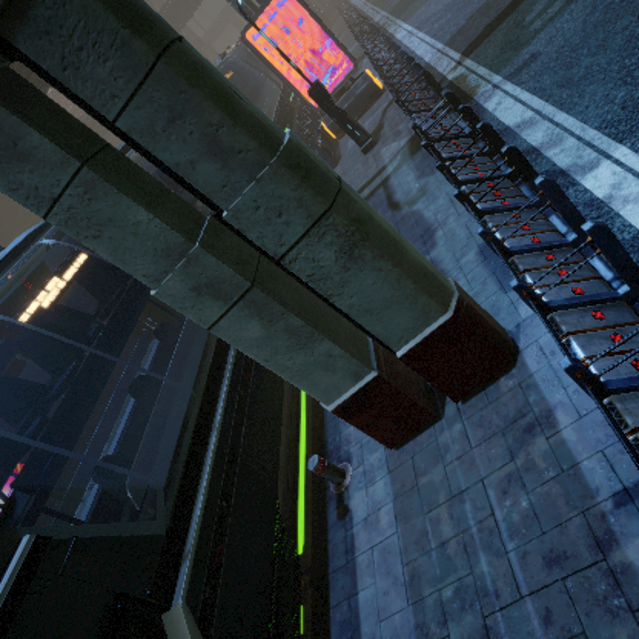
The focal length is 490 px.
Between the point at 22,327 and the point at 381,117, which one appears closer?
the point at 22,327

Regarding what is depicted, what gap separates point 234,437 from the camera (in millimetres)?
6880

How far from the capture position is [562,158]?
731 centimetres

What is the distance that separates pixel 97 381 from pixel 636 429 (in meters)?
6.19

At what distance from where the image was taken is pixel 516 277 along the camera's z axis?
5089 millimetres

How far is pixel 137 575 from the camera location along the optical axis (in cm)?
482

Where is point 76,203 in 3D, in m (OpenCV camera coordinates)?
(-2.13, -1.03, 4.58)

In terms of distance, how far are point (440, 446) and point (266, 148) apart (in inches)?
156

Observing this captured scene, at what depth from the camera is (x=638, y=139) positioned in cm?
625

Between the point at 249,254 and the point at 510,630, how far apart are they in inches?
171

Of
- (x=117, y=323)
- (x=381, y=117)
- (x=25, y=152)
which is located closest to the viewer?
(x=25, y=152)

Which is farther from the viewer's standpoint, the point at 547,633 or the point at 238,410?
the point at 238,410

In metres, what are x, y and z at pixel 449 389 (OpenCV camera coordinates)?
(1.59, 0.85, 5.83)

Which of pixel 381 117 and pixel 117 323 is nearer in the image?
pixel 117 323

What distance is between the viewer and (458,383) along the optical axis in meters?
5.78

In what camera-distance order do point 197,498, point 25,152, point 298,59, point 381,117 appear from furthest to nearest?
point 298,59 > point 381,117 > point 197,498 > point 25,152

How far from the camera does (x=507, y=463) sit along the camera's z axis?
16.6ft

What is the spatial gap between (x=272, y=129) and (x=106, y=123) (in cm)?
150

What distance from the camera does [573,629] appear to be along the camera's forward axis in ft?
12.2

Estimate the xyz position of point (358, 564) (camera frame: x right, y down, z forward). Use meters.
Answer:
(0.49, 2.95, 5.92)

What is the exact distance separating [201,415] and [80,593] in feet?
8.43

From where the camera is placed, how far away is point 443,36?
54.0 feet

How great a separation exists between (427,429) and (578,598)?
2.70 m
